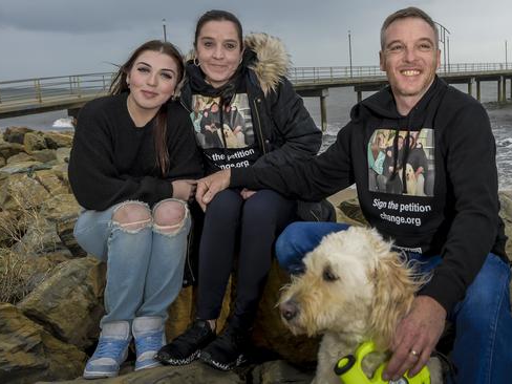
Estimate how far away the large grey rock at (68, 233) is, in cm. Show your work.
Opposite edges: (67, 216), (75, 256)
Real span ≈ 35.2 cm
Apparent span = sqrt((75 - 67)^2 + (256 - 216)^2) = 41 px
Focal length ≈ 550 px
Depth = focal length * real span / apparent span = 550 * 35.2 / 41 = 472.2 cm
